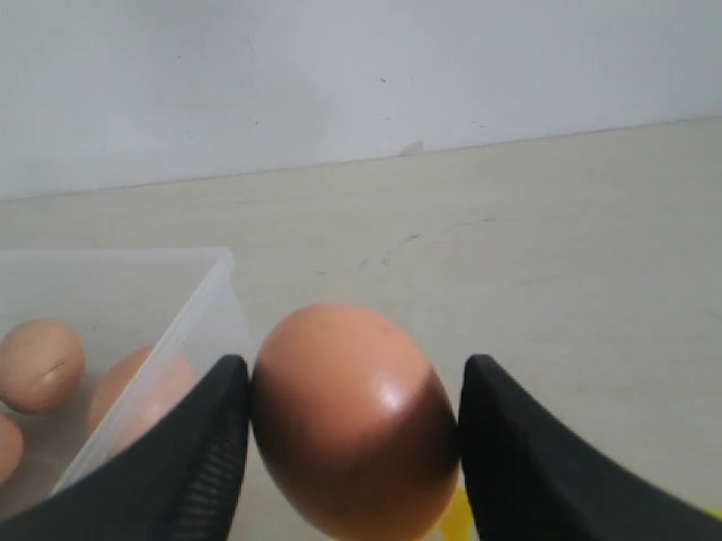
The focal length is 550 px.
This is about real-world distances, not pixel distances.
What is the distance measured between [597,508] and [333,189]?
0.387 metres

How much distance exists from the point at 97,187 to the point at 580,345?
48.2cm

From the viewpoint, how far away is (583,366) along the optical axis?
0.247 meters

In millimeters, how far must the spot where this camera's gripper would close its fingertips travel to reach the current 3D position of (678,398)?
168

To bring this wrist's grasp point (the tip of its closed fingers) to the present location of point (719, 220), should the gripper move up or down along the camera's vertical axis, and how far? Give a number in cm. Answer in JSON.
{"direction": "up", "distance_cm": 4.7}

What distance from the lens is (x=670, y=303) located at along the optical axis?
26.5 centimetres

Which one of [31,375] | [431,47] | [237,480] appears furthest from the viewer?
[431,47]

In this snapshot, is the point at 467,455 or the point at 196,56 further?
the point at 196,56

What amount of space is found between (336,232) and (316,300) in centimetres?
7.1

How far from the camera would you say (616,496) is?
0.227 feet

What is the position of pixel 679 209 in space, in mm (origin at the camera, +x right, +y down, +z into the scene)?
(182, -22, 319)

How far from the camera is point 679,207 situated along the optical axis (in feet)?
1.051

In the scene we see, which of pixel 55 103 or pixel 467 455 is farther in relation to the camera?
pixel 55 103

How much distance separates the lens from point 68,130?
0.521 metres

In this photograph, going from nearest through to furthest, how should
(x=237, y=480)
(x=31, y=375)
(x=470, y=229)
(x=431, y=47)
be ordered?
(x=237, y=480) < (x=31, y=375) < (x=470, y=229) < (x=431, y=47)

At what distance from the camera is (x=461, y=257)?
1.089 feet

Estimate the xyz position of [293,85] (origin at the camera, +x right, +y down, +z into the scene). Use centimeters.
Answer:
(-5.2, -13.0, 44.4)

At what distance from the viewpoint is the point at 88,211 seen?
0.525 m

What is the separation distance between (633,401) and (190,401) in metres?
0.197

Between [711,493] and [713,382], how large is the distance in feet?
0.165

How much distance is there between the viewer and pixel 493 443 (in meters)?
0.095

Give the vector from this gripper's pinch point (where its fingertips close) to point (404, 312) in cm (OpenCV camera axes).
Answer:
(2.5, 0.4, 18.4)

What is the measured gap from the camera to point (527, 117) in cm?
42.0

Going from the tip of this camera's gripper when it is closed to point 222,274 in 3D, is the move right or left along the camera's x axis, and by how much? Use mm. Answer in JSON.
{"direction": "left", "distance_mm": 67}

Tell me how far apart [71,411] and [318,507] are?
0.802 feet

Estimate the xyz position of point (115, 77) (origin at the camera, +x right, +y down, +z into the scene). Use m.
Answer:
(-0.206, -0.145, 0.475)

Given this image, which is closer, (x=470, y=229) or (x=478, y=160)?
(x=470, y=229)
